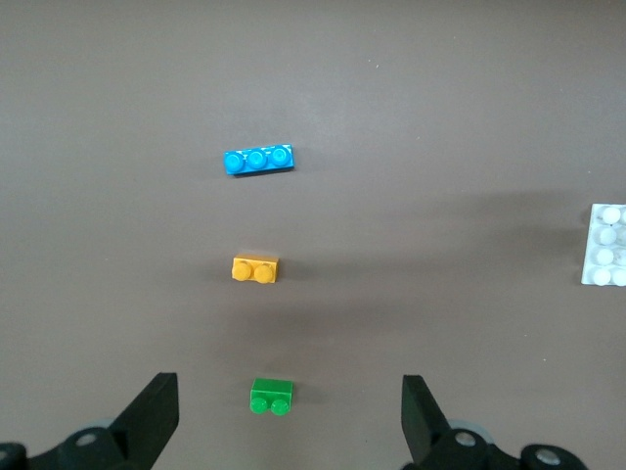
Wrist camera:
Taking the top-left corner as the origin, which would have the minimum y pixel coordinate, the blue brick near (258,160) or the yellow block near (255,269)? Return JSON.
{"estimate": "the blue brick"}

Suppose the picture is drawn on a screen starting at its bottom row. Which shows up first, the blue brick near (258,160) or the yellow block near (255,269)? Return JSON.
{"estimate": "the yellow block"}

